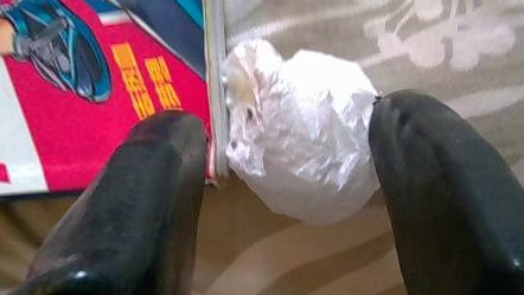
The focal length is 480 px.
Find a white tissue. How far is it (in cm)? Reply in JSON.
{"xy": [300, 110], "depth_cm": 11.0}
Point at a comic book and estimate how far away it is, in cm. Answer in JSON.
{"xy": [87, 45], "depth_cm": 13.0}
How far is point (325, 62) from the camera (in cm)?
11.7
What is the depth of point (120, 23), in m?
0.127
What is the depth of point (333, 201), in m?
0.120
